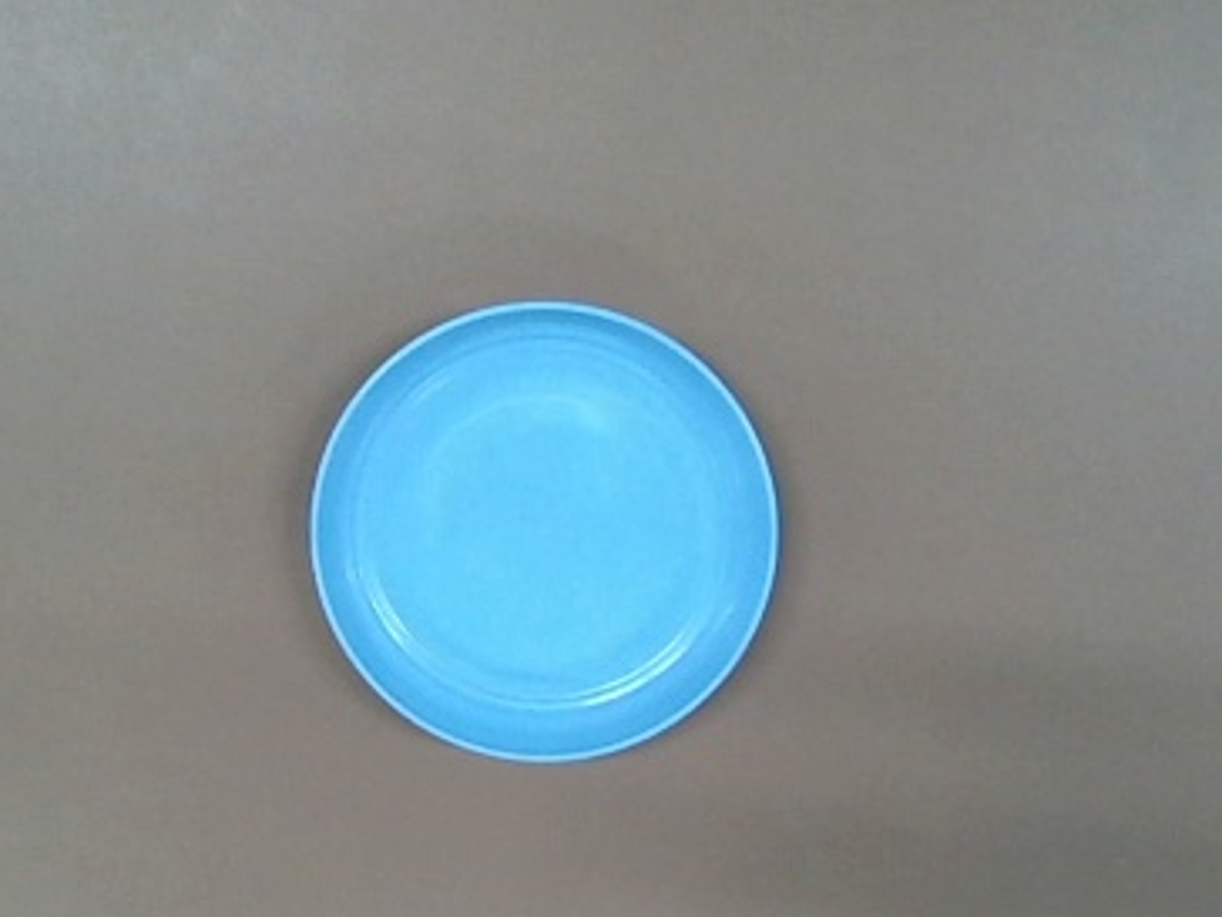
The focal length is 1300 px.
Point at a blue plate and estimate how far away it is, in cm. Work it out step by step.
Location: (548, 488)
Endpoints: (313, 532), (777, 532)
Apparent span = 777 − 313 = 464 px
Physical span ≈ 20.1 cm
Distance from the camera = focal length × physical span / apparent span = 1300 × 20.1 / 464 = 56.3 cm
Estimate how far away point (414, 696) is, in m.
0.59
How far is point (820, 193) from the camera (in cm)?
54.1
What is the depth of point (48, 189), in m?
0.55
